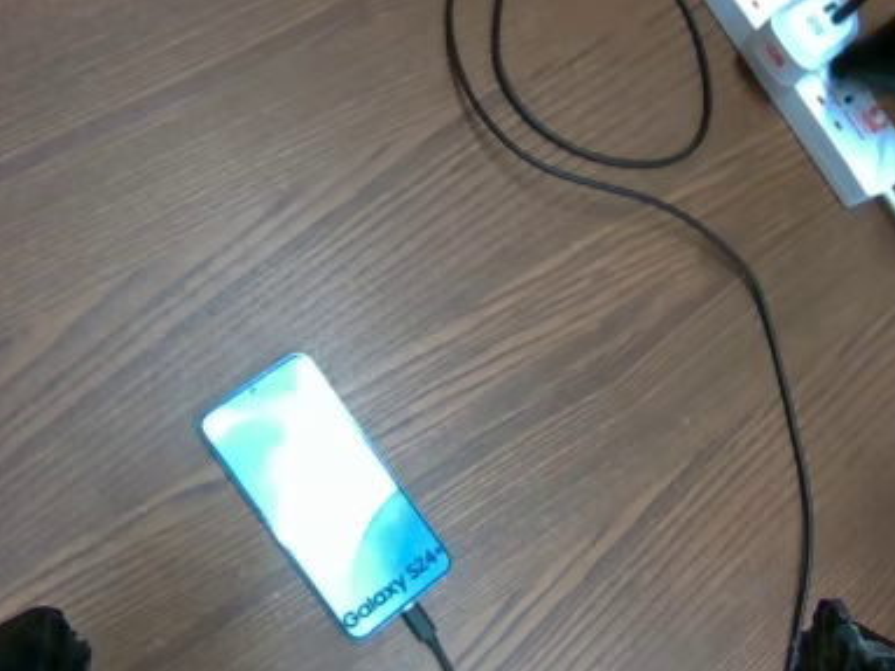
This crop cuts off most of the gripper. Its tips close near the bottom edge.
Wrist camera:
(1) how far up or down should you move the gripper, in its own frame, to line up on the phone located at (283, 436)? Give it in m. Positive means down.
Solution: 0.151
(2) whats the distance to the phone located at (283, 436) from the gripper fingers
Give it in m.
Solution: 0.360
